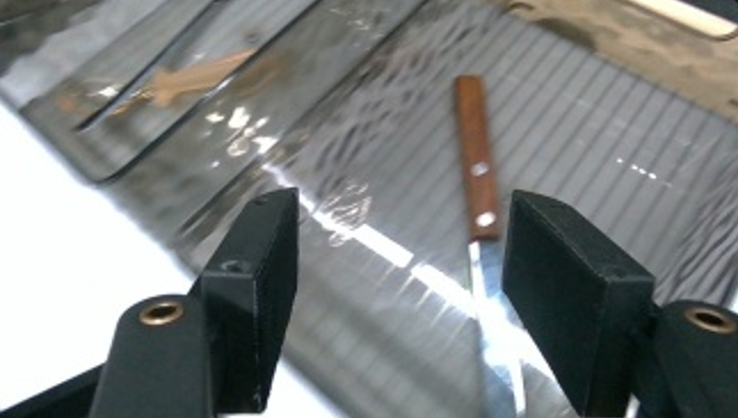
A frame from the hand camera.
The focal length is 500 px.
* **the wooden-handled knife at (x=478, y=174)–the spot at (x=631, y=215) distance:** 8 centimeters
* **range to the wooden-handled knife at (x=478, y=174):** 25 centimeters
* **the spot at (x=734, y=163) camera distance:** 25 centimeters
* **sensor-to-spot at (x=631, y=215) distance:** 25 centimeters
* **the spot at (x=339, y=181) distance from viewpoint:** 26 centimeters
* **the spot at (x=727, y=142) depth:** 27 centimeters
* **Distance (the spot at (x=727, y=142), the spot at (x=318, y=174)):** 22 centimeters
